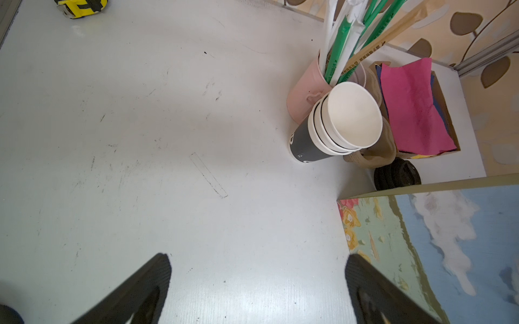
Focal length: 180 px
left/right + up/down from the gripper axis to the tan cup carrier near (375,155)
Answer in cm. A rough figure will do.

24 centimetres to the right, then 7 centimetres down

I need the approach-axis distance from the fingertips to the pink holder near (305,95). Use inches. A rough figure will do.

11 inches

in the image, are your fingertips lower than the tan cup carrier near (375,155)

Yes

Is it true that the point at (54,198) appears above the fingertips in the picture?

Yes

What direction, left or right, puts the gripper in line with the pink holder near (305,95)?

Right

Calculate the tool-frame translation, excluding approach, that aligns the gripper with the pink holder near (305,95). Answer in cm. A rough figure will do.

8 centimetres to the right, then 4 centimetres up

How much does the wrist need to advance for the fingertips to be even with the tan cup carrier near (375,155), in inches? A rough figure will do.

11 inches

